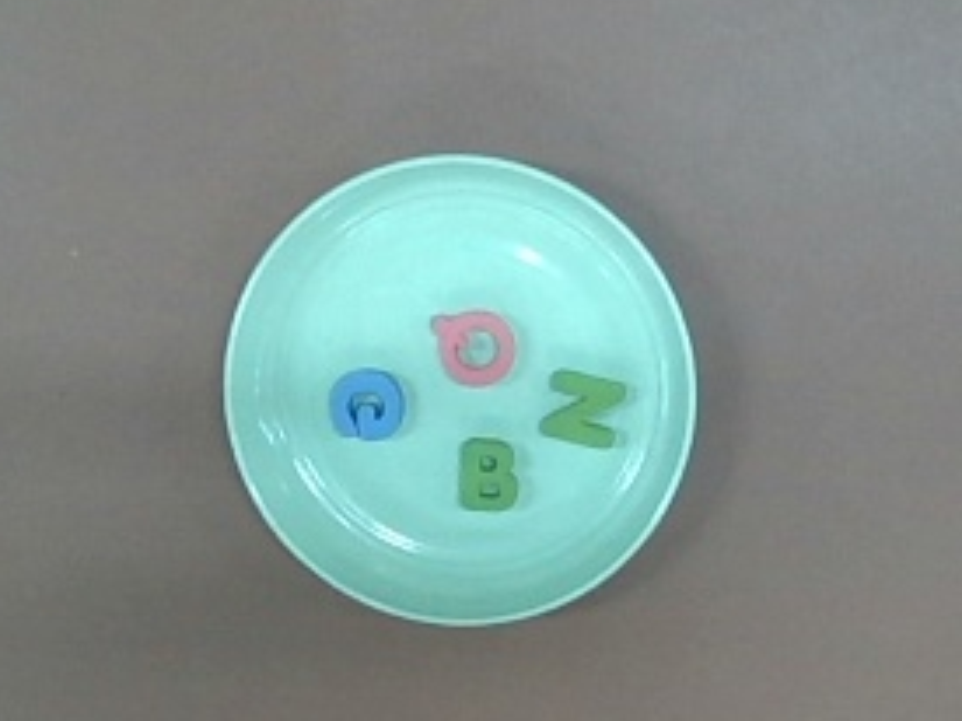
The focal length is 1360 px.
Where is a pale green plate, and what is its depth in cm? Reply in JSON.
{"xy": [316, 512], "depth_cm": 59.2}
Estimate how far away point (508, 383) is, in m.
0.588
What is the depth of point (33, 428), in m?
0.605
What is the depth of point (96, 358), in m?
0.598
